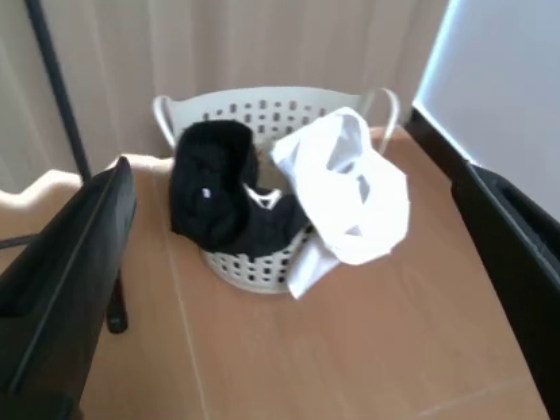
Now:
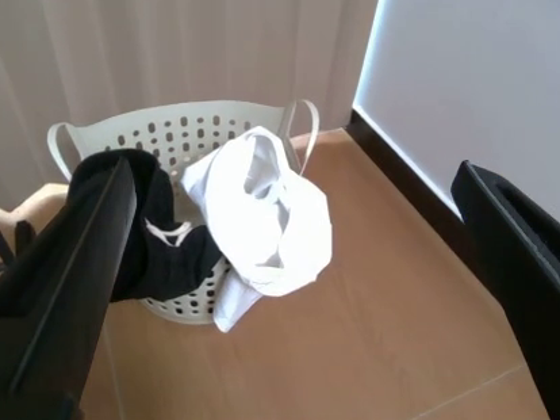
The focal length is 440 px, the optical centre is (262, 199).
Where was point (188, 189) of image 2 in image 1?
[278, 160]
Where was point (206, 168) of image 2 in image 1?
[296, 142]
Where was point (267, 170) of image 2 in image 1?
[348, 149]
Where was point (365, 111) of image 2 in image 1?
[427, 110]
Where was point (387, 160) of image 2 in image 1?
[445, 158]
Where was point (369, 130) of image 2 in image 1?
[430, 128]
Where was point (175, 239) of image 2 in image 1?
[267, 202]
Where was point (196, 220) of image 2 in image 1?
[285, 189]
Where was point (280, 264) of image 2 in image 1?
[359, 234]
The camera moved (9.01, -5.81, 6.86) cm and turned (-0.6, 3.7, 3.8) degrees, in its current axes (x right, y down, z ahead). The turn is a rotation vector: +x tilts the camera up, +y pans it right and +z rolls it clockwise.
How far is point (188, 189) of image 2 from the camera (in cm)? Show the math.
Same point in image 1: (278, 160)
Lens distortion: small
Corrected for the turn = (278, 160) rotated by (0.6, -3.7, -3.8) degrees = (247, 155)
Parallax in x = 247 - 188 = 59 px
Pixels from centre = 247 - 262 = -15 px
Depth = (focal length × move right - pixels from centre × move ahead) / parallax = (440 × 9.01 - (-15) × 6.86) / 59 = (3964.4 - (-102.9)) / 59 = 4067.3 / 59 = 68.9 cm
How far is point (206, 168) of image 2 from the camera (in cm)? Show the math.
Same point in image 1: (296, 142)
Lens distortion: small
Corrected for the turn = (296, 142) rotated by (0.6, -3.7, -3.8) degrees = (264, 136)
Parallax in x = 264 - 206 = 58 px
Pixels from centre = 264 - 262 = 2 px
Depth = (focal length × move right - pixels from centre × move ahead) / parallax = (440 × 9.01 - 2 × 6.86) / 58 = (3964.4 - 13.72) / 58 = 3950.68 / 58 = 68.1 cm
